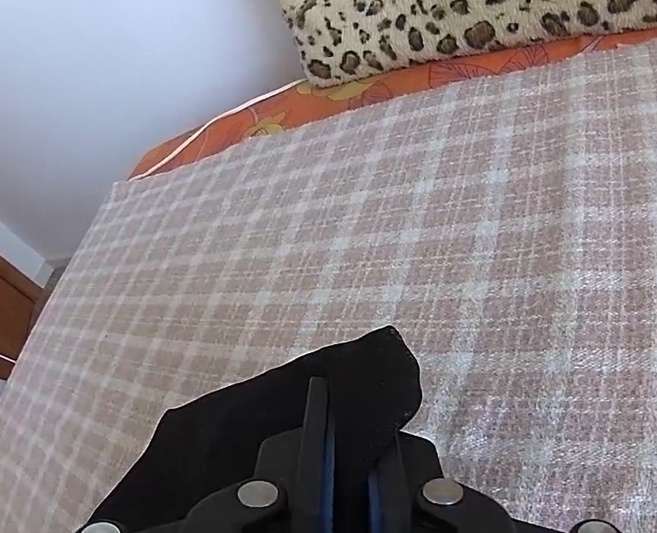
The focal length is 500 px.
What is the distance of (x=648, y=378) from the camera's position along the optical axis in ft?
0.543

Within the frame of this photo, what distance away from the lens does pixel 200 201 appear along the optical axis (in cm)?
46.5

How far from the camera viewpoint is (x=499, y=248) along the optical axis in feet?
0.805

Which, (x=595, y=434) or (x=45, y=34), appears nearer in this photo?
(x=595, y=434)

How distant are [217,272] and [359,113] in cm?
17.1

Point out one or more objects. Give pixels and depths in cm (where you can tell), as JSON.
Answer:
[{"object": "orange floral sheet", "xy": [498, 64], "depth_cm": 34.7}, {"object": "plaid blanket", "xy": [580, 257], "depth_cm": 21.3}, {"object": "black garment", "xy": [252, 413]}]

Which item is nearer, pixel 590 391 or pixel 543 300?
pixel 590 391

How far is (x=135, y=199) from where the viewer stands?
58.6 cm

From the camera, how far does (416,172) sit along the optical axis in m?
0.316

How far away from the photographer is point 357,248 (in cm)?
30.4

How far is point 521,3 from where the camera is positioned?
1.040ft

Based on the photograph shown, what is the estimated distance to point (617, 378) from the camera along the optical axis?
0.569 feet

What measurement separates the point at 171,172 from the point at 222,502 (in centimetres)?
53.6

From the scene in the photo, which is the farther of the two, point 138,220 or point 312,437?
point 138,220

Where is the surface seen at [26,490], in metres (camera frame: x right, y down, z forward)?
(-0.272, 0.200, 0.363)

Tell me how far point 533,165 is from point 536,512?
0.608 ft

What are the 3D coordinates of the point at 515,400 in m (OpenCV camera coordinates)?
(0.077, 0.055, 0.195)

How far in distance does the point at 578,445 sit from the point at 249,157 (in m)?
0.376
